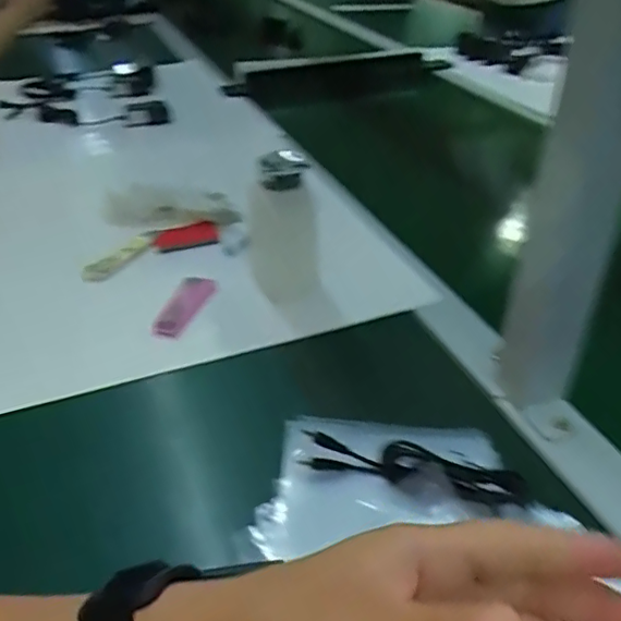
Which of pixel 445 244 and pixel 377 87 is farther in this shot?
pixel 445 244

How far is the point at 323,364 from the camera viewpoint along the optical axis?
535 mm

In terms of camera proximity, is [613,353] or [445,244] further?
[445,244]

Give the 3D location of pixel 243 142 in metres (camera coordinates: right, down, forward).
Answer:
(-0.125, -0.315, 1.160)

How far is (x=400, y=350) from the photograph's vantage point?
1.820 feet

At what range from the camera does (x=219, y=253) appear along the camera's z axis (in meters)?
0.659

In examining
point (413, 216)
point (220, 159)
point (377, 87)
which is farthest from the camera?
point (413, 216)

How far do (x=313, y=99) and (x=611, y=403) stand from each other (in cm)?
93.3

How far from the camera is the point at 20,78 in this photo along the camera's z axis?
1.110 meters

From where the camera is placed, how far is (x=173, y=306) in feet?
1.865

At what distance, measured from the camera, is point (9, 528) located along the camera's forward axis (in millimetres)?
497

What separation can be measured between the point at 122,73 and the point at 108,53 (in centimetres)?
27.5

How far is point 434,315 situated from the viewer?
581mm

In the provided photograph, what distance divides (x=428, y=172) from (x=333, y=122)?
0.411 meters

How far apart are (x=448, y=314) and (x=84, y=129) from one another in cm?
67.2

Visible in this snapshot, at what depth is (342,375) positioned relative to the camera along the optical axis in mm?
540

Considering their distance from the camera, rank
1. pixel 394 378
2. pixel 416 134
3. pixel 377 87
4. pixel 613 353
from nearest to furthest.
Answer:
pixel 613 353 → pixel 394 378 → pixel 377 87 → pixel 416 134

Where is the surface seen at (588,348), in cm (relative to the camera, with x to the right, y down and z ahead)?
(20.8, 2.8, 46.3)

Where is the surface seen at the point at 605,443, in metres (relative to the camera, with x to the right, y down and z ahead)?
(0.232, 0.105, 0.488)

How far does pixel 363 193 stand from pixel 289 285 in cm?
93.0

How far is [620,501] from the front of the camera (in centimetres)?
48.4

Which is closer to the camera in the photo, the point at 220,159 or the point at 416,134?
the point at 220,159

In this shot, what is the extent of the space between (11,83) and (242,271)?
83.5cm
